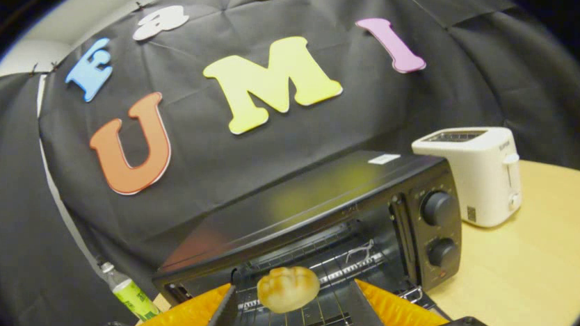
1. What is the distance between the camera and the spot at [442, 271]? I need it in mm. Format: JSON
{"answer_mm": 177}
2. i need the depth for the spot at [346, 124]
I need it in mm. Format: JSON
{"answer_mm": 601}
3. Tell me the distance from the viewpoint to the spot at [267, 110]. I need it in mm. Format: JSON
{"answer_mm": 607}
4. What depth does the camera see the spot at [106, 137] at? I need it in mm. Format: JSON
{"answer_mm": 560}
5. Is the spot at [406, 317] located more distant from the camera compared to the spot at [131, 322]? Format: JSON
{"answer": false}
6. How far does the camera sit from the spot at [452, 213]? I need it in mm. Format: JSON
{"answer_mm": 163}
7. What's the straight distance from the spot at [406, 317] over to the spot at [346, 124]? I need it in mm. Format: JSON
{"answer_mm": 574}
